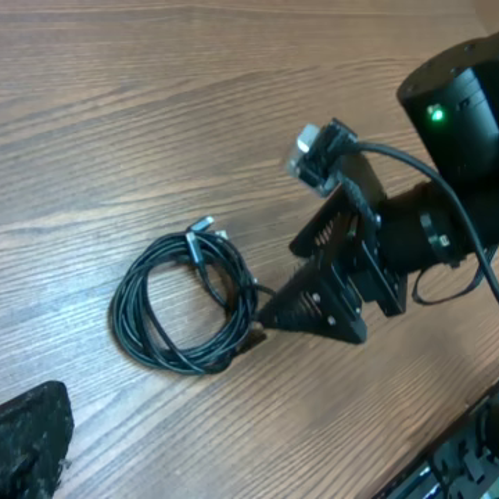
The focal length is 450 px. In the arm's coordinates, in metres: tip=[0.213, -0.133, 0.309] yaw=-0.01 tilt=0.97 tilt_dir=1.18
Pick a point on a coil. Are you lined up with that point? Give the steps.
Coil: pixel (187, 300)
Going straight down, the gripper lands at: (104, 436)
Error right in the image ~ 0.054 m
Error up in the image ~ 0.122 m
Image right, in the arm's axes = (cos(yaw), sin(yaw)) = (cos(-0.01), sin(-0.01)) = (1.000, -0.010)
Image up, in the arm's axes = (-sin(yaw), cos(yaw)) = (0.010, 1.000)
Move = error right * image right + error up * image up = 0.054 * (1.000, -0.010) + 0.122 * (0.010, 1.000) = (0.055, 0.121) m
Target = tip + move = (0.213, -0.133) + (0.055, 0.121) = (0.268, -0.012) m
Length of the move = sqrt(0.055**2 + 0.121**2) = 0.133 m
Lined up (within 0.02 m)? 0.133 >= 0.02, so no
